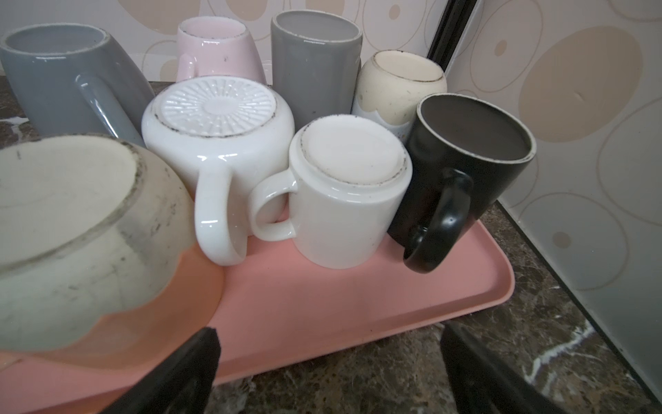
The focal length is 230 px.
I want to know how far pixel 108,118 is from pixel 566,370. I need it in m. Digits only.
0.347

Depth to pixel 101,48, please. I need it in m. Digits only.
0.144

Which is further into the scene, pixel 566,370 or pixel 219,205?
pixel 566,370

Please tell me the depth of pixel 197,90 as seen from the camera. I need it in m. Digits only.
0.152

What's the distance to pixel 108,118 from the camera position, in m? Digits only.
0.147

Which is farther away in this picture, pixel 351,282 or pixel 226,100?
pixel 351,282

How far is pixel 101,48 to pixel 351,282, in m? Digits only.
0.220

